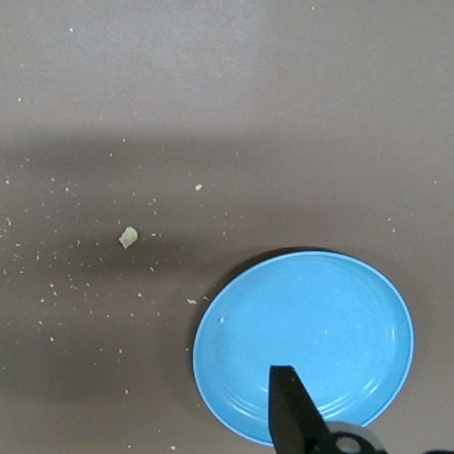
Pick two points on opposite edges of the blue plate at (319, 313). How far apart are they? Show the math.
Physical size ≈ 19.7 cm
Edges: (194, 365), (411, 322)
Size in pixels = √((411 - 194)² + (365 - 322)²) = 221 px
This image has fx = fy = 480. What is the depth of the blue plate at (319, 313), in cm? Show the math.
Distance = focal length × physical size / size in pixels = 480 × 19.7 / 221 = 42.8 cm
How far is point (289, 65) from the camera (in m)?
0.39
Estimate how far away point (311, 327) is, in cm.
43.8
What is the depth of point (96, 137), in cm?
39.9
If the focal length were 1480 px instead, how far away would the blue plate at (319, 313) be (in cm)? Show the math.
Distance = focal length × physical size / size in pixels = 1480 × 19.7 / 221 = 131.9 cm
